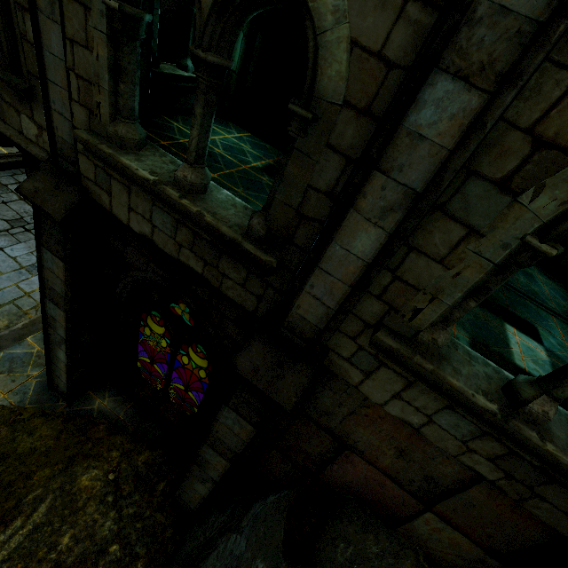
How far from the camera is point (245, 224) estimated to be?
2949 millimetres

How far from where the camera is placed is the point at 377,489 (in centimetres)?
361

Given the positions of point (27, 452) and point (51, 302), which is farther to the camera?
point (27, 452)

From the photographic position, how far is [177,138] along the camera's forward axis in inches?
244

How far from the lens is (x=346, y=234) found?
2.25 metres

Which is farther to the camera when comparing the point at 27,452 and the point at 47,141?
the point at 27,452

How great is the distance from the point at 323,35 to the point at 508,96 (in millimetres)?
1164

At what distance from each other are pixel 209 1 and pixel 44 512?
759 centimetres

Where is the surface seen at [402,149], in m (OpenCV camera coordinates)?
(0.76, -0.86, 1.81)

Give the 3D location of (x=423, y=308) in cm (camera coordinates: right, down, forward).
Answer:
(118, 21, 239)

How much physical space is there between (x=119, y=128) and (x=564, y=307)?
34.8ft

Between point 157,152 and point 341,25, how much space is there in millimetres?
2450

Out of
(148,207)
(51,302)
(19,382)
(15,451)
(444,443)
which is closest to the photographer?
(444,443)

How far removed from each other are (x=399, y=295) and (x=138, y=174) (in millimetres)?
2813

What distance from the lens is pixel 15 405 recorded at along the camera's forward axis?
6.17m

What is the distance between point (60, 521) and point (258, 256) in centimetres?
612

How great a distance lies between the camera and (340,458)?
3.68 meters

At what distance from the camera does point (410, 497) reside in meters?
3.45

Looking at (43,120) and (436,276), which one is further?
(43,120)

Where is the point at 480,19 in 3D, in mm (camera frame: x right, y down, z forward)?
(977, -1312, 1411)

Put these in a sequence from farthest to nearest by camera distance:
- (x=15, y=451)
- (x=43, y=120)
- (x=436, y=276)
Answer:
1. (x=15, y=451)
2. (x=43, y=120)
3. (x=436, y=276)

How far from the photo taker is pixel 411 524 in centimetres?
360

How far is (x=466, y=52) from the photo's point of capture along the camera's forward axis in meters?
1.49
